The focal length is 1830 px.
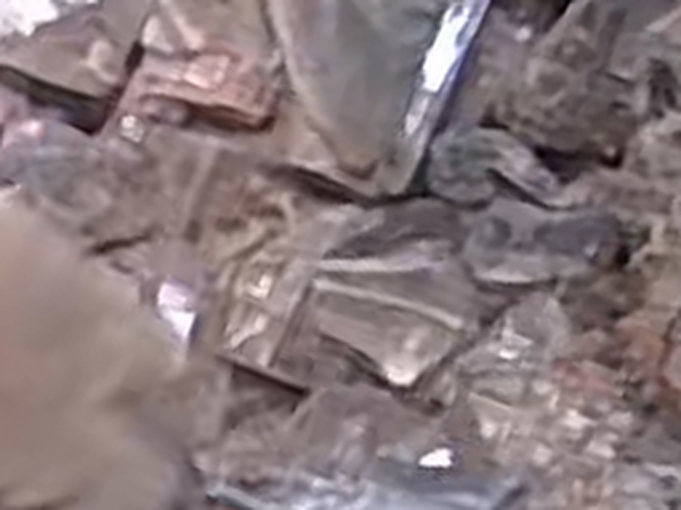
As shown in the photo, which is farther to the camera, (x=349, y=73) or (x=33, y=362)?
(x=349, y=73)

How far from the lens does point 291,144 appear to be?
653 mm

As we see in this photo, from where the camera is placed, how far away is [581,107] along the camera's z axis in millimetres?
610

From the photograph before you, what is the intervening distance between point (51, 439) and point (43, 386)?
0.012 m

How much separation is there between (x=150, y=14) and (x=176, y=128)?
47 mm

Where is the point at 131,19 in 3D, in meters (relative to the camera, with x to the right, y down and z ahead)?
(-0.076, -0.086, 0.684)

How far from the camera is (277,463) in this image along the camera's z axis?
0.581 meters

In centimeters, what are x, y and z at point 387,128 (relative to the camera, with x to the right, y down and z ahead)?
(1.6, -4.3, 62.9)

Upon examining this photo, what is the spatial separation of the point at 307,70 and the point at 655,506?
20.6 centimetres

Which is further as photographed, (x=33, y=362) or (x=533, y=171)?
(x=533, y=171)

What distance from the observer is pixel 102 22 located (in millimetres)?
682

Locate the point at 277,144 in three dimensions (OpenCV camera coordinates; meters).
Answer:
(-0.022, -0.039, 0.656)

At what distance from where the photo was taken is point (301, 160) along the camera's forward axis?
0.649 m

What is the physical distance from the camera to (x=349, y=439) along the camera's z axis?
1.937ft

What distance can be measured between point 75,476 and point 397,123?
0.848ft

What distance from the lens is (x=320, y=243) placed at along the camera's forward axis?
62.7 centimetres

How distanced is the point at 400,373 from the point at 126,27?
172 mm

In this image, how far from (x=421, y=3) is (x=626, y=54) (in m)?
0.090

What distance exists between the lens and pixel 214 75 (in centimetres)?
66.9

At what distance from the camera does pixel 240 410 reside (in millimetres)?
624
